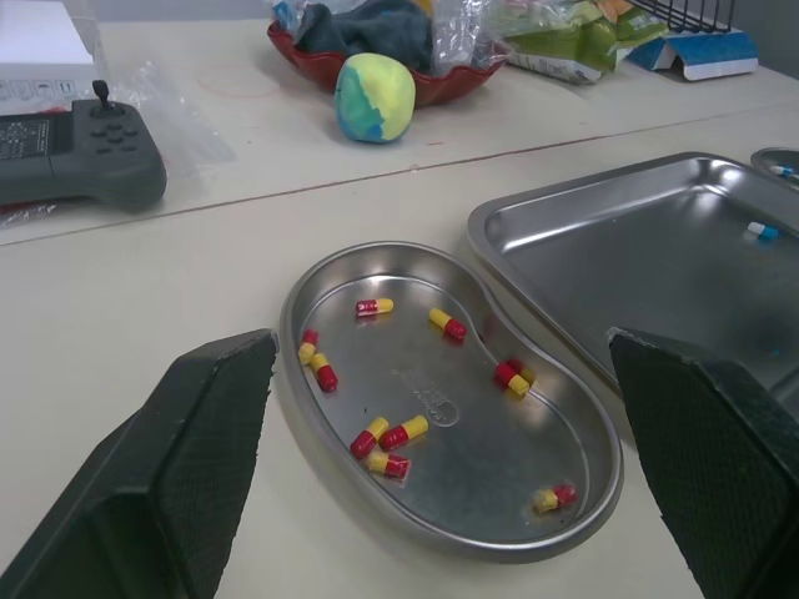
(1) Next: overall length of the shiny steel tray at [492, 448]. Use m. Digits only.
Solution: 0.165
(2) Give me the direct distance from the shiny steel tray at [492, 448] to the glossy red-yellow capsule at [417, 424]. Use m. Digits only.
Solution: 0.034
